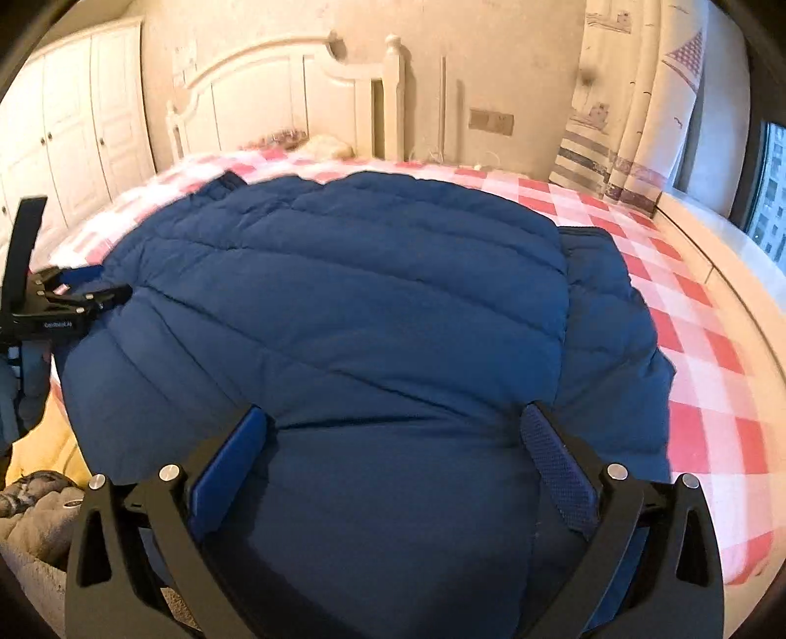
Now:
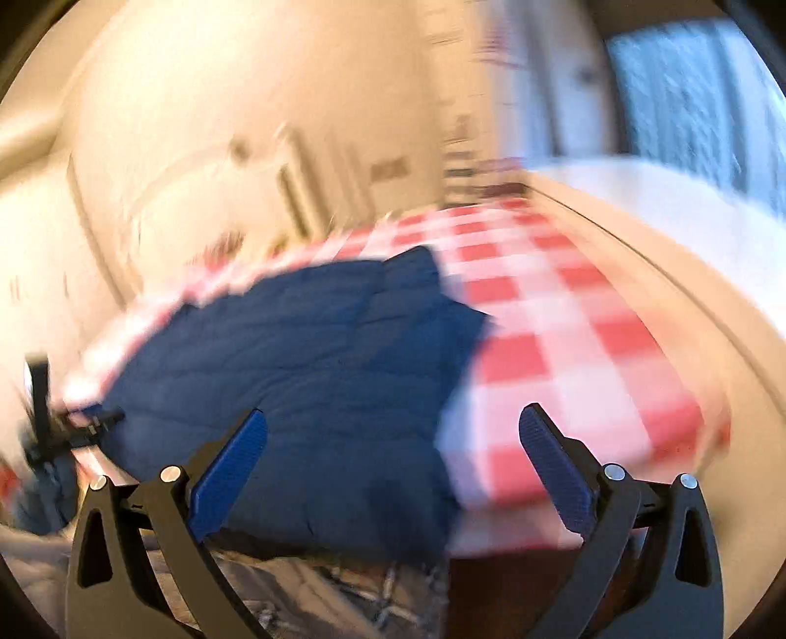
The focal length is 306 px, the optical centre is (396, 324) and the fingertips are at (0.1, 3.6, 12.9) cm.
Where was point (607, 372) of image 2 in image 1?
[742, 482]
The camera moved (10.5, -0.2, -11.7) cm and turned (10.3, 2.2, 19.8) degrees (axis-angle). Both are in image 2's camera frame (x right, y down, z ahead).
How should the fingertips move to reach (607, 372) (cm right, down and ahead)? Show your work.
In image 1: (742, 482)
Lens distortion: too large to triangulate
Depth ≈ 18.7 cm
Right of the camera ≈ 15.9 cm
Down from the camera ≈ 3.6 cm
Offset = (right, down, depth) - fingertips = (15.9, 3.6, 18.7) - (0.1, 3.6, 12.9) = (15.8, 0.0, 5.8) cm
Would closing now pinch that exact spot? no
